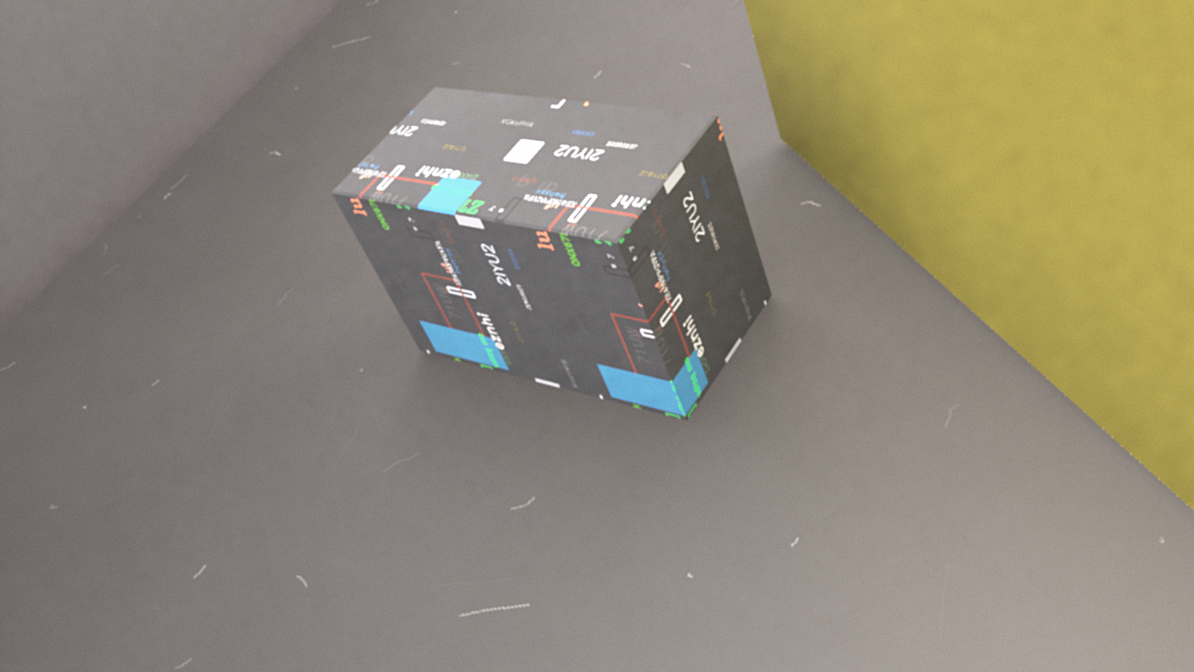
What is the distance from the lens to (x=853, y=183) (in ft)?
1.53

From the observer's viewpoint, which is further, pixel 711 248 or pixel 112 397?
pixel 112 397

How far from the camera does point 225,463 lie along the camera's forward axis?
48.7 centimetres

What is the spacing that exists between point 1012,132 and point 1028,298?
0.06 metres

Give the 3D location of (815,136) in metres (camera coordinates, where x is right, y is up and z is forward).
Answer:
(0.080, 0.073, 0.480)

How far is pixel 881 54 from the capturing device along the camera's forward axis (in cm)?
38.8

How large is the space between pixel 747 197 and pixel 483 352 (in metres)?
0.12

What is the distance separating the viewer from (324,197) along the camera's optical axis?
60.2cm

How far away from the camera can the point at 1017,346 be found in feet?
1.32

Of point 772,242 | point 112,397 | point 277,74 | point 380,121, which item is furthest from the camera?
point 277,74

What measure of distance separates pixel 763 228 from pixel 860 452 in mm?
119

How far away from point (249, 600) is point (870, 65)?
0.26 meters

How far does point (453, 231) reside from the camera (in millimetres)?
422

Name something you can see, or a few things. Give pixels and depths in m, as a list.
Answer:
- box (563, 243): 0.393 m

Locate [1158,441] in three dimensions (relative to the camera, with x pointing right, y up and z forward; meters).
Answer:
(0.148, -0.028, 0.345)

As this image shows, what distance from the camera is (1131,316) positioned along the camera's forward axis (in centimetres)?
32.5

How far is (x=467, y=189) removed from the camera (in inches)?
16.61

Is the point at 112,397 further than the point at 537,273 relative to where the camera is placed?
Yes
